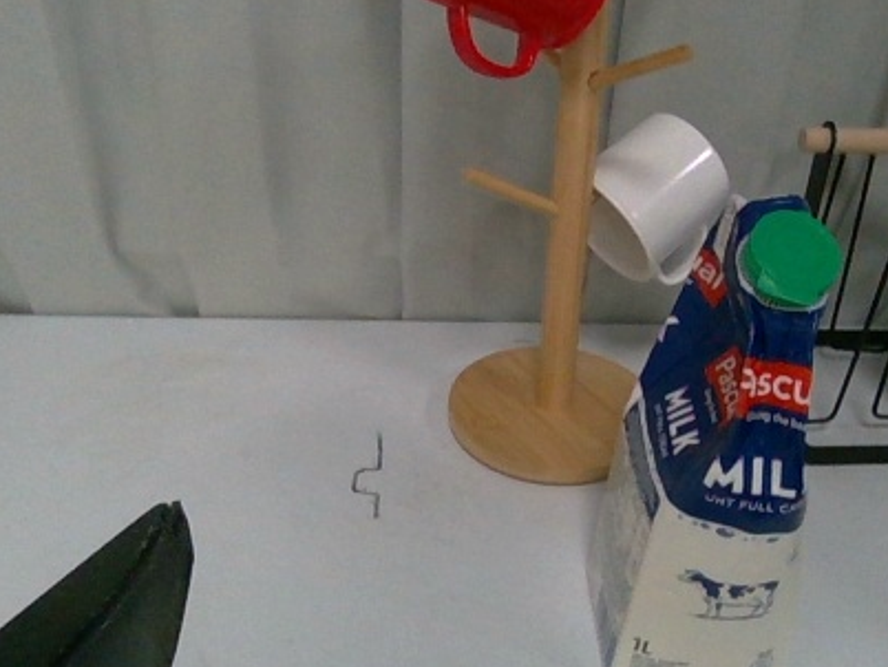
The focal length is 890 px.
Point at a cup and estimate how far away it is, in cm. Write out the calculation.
Location: (659, 182)
Endpoints: (613, 267), (692, 127)
Size in the image = √((692 - 613)² + (267 - 127)²) = 161 px
True size ≈ 8.9 cm
Depth = focal length × true size / size in the image = 890 × 8.9 / 161 = 49.2 cm
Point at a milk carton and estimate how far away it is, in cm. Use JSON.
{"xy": [692, 566], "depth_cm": 31.9}
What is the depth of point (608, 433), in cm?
50.6
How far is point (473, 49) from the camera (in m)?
0.370
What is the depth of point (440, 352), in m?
0.600
